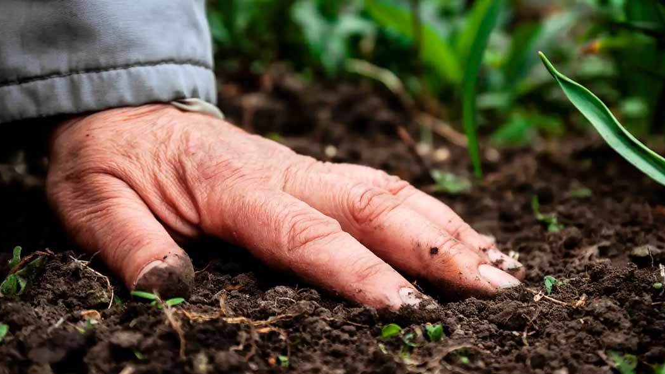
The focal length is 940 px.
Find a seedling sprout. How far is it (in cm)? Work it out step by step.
Position in the image: (156, 299)
Edges: (130, 294), (183, 301)
Size in pixels = sqrt((183 - 130)^2 + (301 - 294)^2) = 53 px
Actual size: about 1.8 cm
Distance from the camera = focal length * actual size / size in pixels = 940 * 1.8 / 53 = 31.9 cm
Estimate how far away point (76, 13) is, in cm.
37.3
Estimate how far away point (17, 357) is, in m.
0.30
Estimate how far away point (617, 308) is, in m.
0.33
